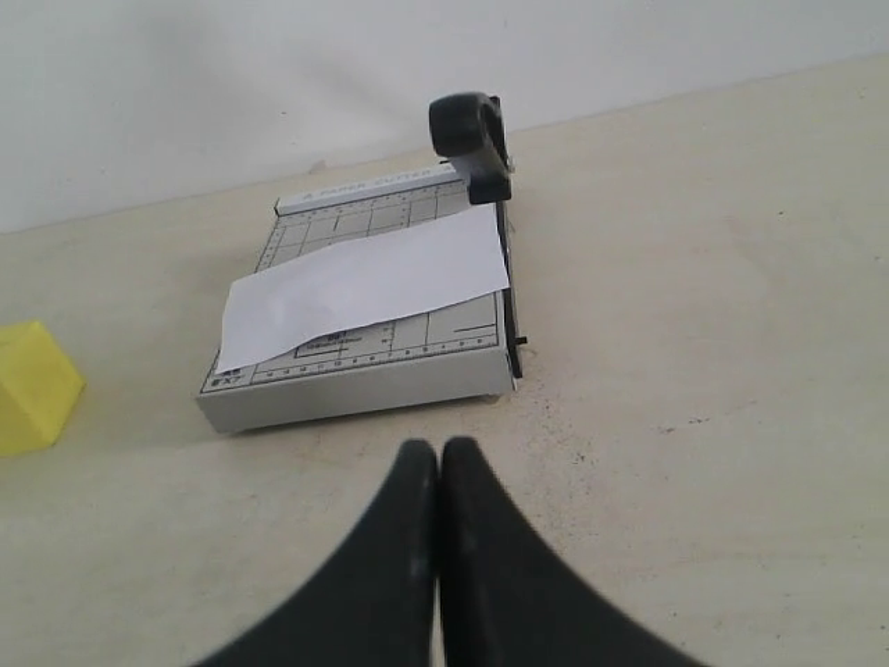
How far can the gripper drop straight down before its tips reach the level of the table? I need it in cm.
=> The drop is 17.3 cm.
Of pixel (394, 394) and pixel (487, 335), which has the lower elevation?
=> It's pixel (394, 394).
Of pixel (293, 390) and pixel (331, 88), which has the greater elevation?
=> Pixel (331, 88) is higher.
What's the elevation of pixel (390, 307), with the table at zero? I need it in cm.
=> Its height is 4.1 cm.
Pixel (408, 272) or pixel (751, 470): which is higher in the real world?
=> It's pixel (408, 272).
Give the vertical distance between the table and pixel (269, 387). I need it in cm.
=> Its height is 3.6 cm.
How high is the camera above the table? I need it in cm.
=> The camera is at 26.7 cm.
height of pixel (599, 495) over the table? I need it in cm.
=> Its height is 0.0 cm.
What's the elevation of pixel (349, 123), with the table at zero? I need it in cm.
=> Its height is 4.2 cm.
